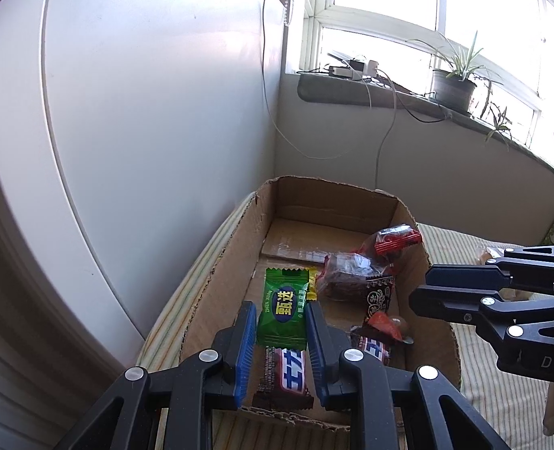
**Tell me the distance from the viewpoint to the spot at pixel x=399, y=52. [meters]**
1.020

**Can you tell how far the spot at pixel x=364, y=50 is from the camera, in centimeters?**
107.0

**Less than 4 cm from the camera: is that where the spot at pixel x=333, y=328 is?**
no

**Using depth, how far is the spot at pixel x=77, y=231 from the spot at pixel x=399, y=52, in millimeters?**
1559

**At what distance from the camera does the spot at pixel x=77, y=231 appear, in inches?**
4.5

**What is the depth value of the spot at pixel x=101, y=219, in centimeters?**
14.0

